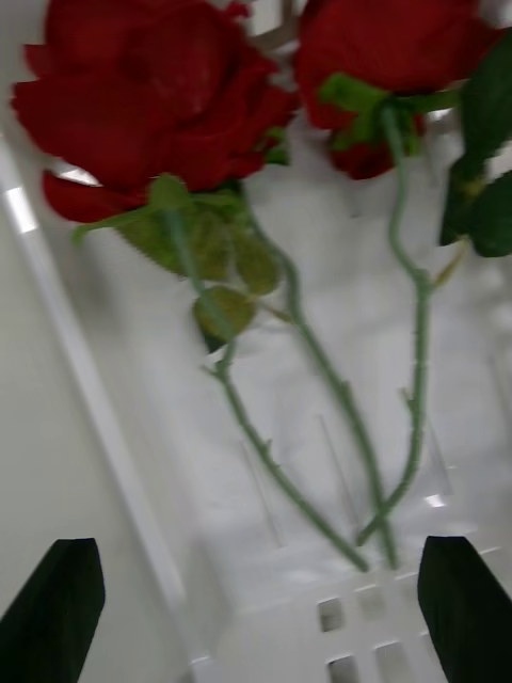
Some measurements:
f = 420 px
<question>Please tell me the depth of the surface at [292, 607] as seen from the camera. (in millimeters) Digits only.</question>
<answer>255</answer>
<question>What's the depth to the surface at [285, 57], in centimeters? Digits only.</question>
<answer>22.9</answer>
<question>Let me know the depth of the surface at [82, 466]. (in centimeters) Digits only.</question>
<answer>27.4</answer>
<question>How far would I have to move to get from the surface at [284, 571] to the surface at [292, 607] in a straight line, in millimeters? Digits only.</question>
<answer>21</answer>
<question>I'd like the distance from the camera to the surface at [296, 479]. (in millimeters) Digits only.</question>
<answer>255</answer>
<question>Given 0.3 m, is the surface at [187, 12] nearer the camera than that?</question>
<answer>Yep</answer>
